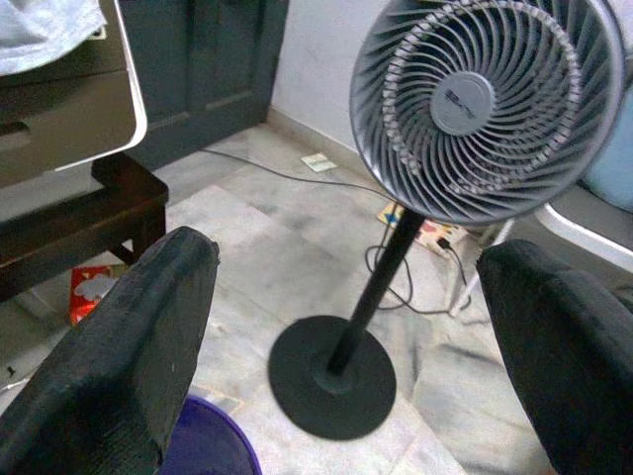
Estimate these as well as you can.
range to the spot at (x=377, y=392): 0.886 m.
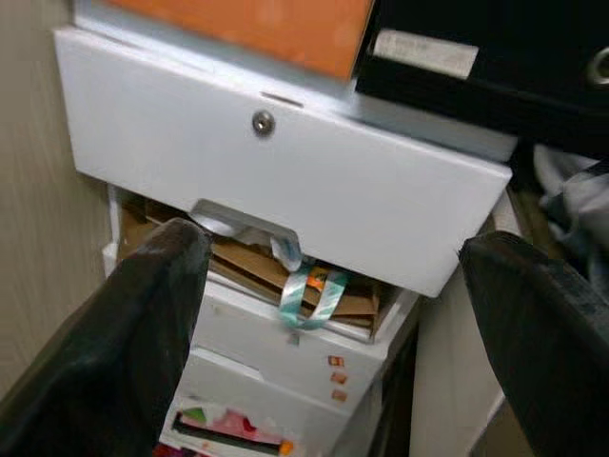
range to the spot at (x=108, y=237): 0.542 m.
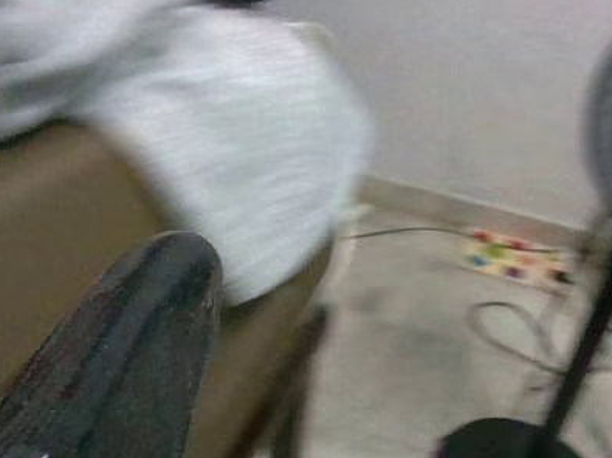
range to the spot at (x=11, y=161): 0.256 m.
